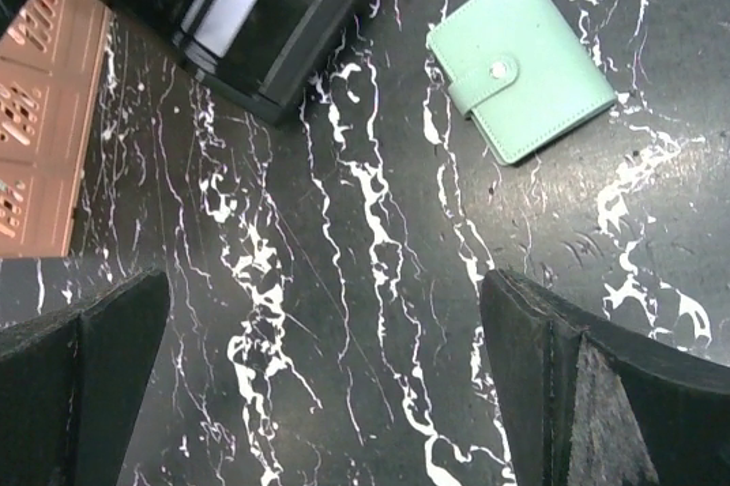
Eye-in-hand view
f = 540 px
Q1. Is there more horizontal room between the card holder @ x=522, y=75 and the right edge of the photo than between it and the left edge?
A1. no

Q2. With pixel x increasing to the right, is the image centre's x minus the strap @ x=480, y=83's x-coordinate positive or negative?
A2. negative

